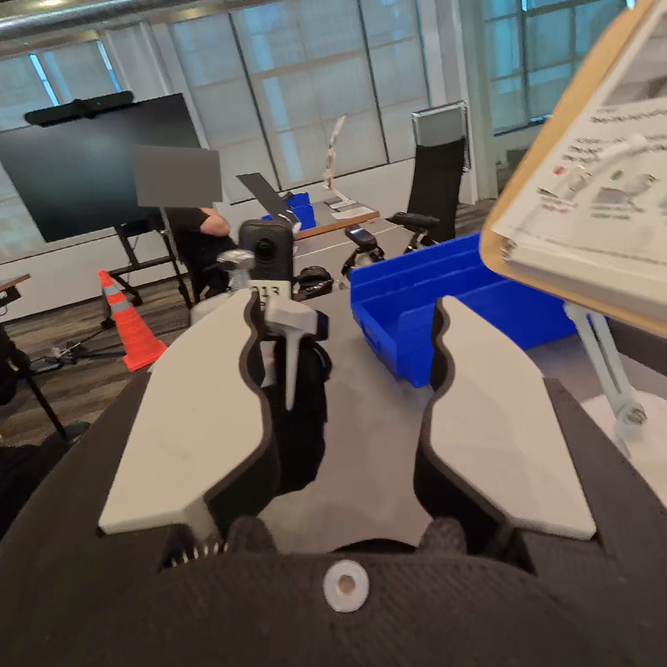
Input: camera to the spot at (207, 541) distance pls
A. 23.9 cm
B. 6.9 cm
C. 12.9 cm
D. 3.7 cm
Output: B
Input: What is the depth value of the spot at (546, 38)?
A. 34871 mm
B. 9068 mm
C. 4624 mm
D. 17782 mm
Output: C
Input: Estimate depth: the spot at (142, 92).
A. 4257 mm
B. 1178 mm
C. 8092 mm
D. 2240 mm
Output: A
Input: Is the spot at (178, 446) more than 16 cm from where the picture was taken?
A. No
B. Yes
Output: A
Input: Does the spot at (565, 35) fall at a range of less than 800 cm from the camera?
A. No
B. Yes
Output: B
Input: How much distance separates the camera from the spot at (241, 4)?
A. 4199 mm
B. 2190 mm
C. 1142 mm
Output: A
